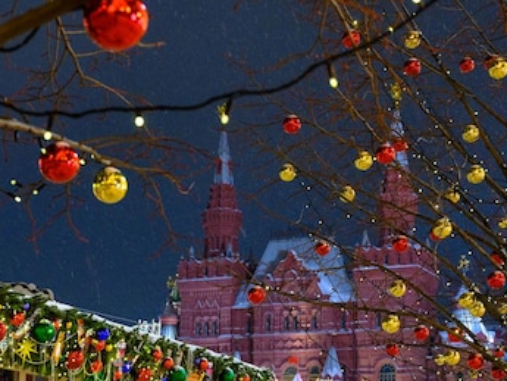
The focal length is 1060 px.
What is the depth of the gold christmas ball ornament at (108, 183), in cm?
394.9
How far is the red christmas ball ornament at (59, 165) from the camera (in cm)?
355.7
